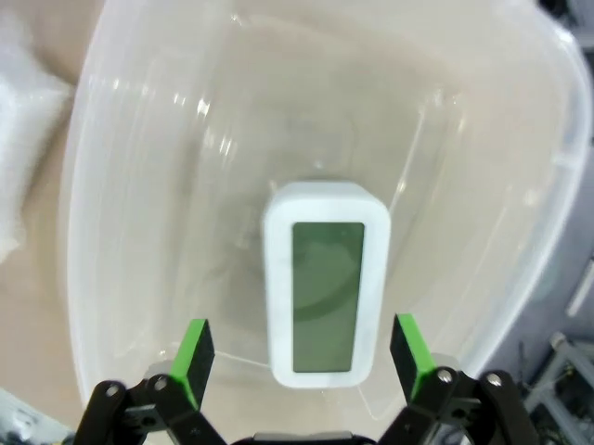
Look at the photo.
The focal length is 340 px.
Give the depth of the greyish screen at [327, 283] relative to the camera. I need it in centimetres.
Close to 20 centimetres.
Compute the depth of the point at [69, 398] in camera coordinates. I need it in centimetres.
It's roughly 31 centimetres from the lens.
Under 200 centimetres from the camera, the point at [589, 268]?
yes
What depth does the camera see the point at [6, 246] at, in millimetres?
It's about 207 millimetres away.
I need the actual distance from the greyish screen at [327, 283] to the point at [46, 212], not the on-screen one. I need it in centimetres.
I'd say 23 centimetres.
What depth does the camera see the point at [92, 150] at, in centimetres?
Looks like 21 centimetres.
